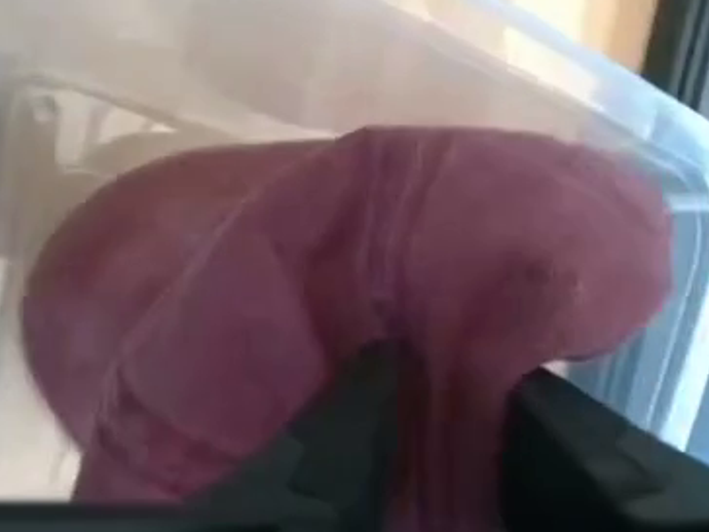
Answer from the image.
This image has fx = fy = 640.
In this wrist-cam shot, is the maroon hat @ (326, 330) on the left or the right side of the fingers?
left
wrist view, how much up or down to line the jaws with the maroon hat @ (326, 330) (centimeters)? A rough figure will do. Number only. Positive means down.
-1
